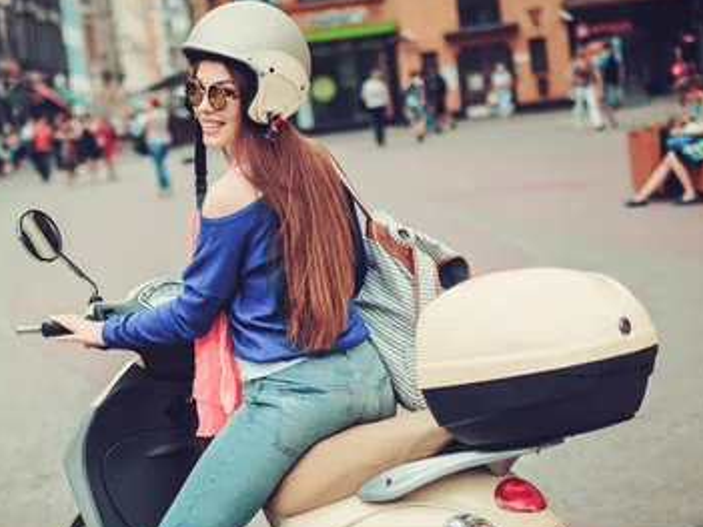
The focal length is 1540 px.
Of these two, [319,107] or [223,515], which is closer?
[223,515]

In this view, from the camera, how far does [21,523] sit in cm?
625

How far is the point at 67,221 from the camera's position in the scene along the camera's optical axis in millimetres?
22113

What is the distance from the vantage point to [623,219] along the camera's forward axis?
15045mm

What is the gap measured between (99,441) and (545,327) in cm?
134

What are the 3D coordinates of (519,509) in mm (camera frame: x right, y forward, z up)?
(332, 3039, -486)

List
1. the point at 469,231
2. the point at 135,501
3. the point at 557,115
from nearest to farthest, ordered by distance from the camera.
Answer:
the point at 135,501 → the point at 469,231 → the point at 557,115

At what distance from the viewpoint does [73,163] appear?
115 ft

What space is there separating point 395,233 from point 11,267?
13.8 m

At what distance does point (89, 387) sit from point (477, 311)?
6.46 m

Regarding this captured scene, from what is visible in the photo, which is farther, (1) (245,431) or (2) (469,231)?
(2) (469,231)

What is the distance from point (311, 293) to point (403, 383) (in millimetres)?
316

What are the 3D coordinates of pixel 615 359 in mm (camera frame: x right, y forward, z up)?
(493, 2887, -180)

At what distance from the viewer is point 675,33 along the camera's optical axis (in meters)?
48.3

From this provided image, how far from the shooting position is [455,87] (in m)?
49.3

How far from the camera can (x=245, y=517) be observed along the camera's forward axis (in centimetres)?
335

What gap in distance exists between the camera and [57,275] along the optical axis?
1510 centimetres

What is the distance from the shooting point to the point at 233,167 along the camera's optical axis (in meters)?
3.43

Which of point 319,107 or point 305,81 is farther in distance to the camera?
point 319,107

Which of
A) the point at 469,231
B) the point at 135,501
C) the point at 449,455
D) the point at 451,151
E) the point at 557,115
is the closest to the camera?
the point at 449,455

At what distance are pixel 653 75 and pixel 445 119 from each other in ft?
30.2

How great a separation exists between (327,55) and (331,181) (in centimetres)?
4745

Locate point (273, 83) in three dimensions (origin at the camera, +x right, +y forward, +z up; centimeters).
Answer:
(-17, 335, 39)
